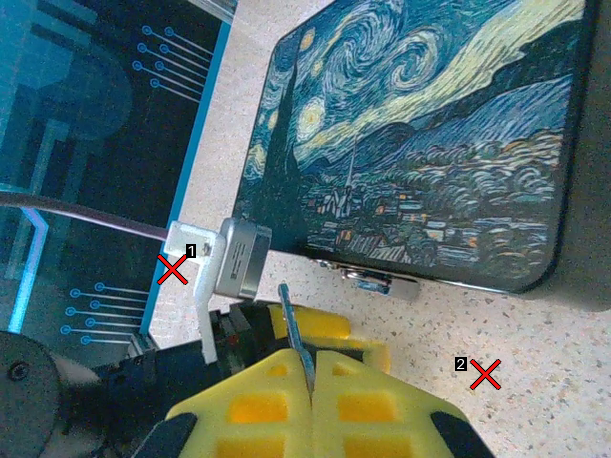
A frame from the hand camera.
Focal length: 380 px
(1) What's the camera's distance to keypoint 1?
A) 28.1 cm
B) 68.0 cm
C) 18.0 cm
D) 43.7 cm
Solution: B
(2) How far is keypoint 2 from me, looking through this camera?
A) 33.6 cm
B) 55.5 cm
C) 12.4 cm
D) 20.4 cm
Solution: D
